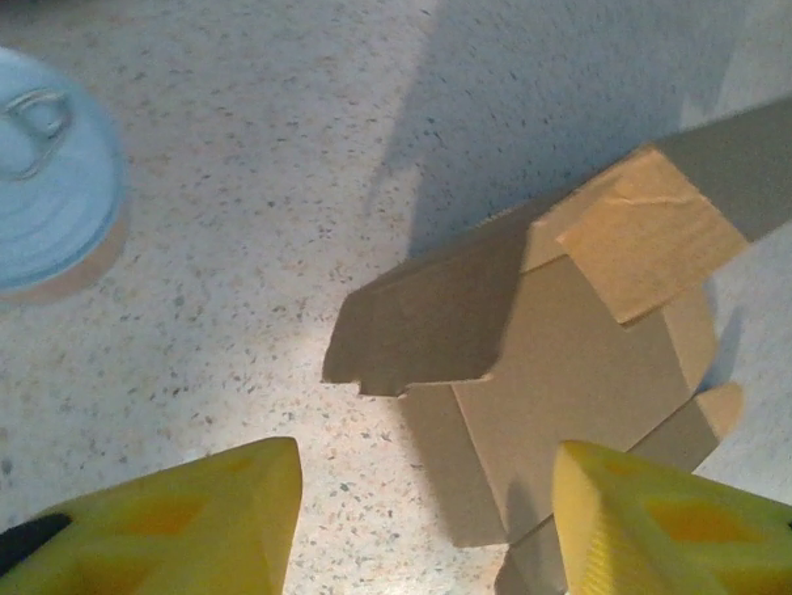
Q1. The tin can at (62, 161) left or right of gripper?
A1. left

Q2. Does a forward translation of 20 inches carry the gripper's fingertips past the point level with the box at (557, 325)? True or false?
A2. true

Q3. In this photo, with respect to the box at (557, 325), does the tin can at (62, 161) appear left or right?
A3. left

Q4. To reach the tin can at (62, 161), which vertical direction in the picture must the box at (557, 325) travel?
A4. up

